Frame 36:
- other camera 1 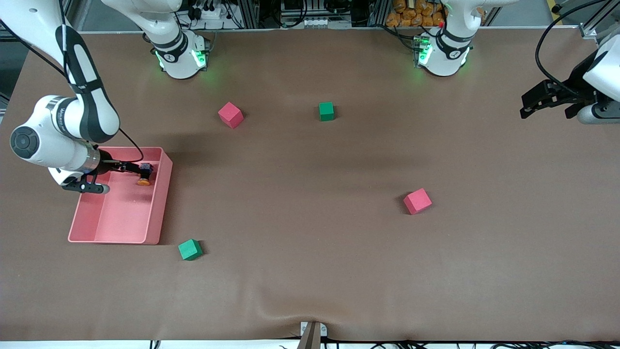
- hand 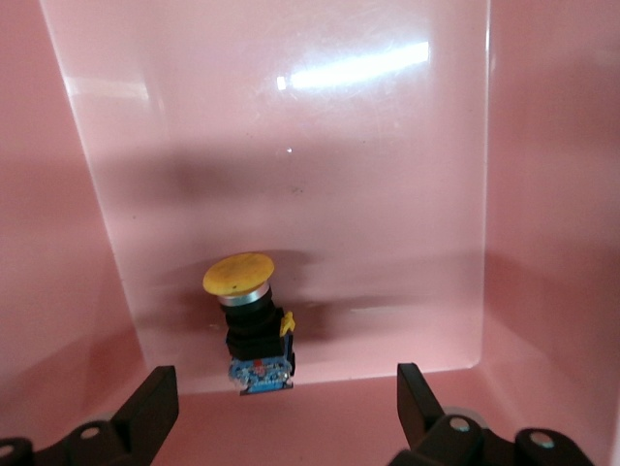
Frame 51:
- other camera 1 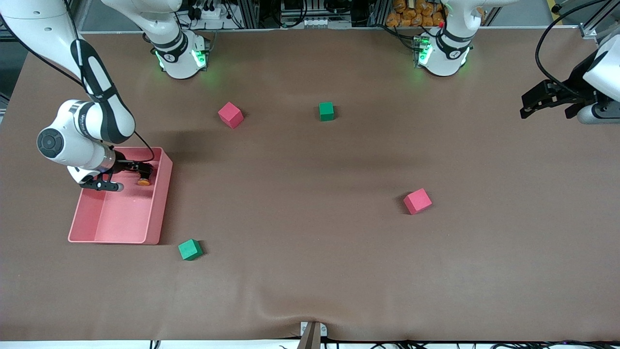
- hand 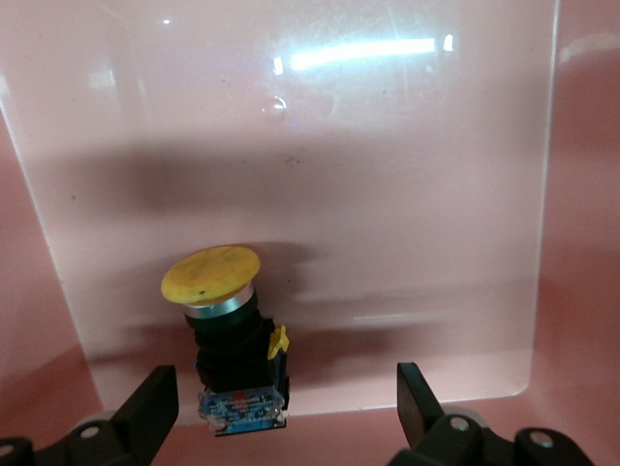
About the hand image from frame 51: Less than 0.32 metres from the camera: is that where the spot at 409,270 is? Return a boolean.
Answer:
true
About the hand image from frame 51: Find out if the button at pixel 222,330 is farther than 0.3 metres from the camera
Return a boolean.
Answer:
false
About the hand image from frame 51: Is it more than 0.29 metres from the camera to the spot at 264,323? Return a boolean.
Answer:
false
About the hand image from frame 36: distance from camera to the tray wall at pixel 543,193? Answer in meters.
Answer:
0.156 metres
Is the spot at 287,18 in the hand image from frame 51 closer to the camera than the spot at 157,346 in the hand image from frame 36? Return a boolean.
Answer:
true
